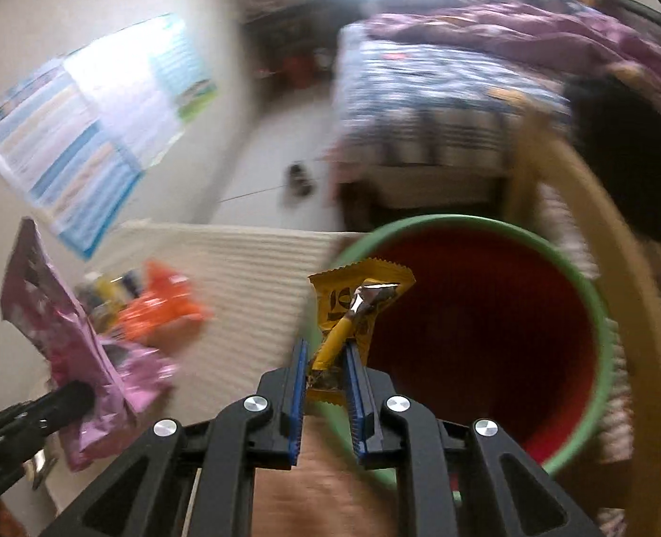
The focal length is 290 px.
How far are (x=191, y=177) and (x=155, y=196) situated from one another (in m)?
0.25

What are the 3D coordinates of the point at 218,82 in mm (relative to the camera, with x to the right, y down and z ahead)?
(-631, -1070, 1326)

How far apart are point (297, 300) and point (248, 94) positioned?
6.284 ft

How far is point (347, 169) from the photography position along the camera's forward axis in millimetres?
392

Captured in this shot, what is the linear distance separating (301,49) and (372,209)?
219.5 centimetres

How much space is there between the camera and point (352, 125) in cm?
37.1

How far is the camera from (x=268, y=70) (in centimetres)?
188.5

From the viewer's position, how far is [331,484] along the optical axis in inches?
5.64

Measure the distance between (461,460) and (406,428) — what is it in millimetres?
21

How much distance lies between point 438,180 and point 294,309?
0.30 meters

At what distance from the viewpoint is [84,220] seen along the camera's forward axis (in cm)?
61.3

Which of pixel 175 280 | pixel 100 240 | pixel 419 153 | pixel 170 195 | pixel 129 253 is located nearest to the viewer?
pixel 175 280

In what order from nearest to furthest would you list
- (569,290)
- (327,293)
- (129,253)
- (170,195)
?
1. (327,293)
2. (569,290)
3. (129,253)
4. (170,195)

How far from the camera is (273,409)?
0.247ft

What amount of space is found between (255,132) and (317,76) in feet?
2.89

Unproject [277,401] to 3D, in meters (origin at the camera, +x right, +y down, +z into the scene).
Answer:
(-0.016, 0.039, 0.079)

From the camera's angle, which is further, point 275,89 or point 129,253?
point 275,89

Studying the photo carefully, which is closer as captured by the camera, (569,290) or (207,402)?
(569,290)

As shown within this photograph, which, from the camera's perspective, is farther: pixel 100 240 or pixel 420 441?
pixel 100 240

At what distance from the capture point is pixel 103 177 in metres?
0.68

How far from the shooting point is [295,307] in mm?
277

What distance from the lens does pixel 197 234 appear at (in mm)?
398

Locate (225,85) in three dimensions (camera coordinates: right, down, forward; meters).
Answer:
(-0.611, -1.089, 1.391)
